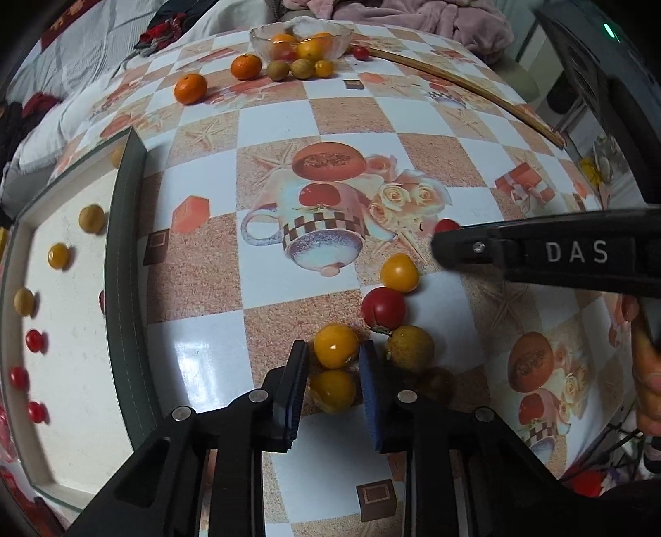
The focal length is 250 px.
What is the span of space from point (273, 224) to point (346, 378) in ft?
0.323

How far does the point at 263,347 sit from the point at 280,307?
0.076 ft

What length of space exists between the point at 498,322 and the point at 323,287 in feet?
0.379

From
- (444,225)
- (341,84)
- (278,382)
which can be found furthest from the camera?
(341,84)

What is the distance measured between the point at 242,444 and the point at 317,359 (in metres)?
0.073

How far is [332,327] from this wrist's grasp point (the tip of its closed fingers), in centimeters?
2.0

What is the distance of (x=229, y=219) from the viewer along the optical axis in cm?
14.9

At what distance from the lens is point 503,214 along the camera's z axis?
169mm

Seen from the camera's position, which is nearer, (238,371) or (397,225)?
(238,371)

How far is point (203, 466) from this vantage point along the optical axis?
5.5 cm

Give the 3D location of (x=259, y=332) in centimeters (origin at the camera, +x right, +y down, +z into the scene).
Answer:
(-3.9, 2.7, 13.0)

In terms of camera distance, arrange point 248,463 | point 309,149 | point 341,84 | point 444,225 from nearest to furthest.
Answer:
1. point 248,463
2. point 444,225
3. point 309,149
4. point 341,84

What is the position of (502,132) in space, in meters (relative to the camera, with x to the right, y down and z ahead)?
(0.201, -0.178, 0.214)

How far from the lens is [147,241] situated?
0.142 meters

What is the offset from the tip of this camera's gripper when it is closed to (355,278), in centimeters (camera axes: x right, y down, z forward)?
(1.3, -3.7, 1.2)

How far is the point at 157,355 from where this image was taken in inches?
4.70

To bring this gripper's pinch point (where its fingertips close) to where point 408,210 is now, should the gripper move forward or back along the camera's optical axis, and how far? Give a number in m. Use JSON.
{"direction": "forward", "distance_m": 0.030}

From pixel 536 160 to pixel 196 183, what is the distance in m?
0.357

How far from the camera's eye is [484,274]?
5.91 inches

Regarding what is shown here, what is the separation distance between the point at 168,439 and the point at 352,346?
0.276 feet

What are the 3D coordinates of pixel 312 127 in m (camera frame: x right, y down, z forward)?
(-0.017, -0.128, 0.182)

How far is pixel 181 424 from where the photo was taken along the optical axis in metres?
0.057

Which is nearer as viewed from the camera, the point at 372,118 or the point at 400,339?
the point at 400,339

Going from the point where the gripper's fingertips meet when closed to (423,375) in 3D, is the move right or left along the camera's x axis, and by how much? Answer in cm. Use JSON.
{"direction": "right", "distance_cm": 4.5}

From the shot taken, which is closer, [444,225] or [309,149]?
[444,225]

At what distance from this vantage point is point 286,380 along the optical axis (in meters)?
0.085

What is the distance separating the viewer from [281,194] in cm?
15.8
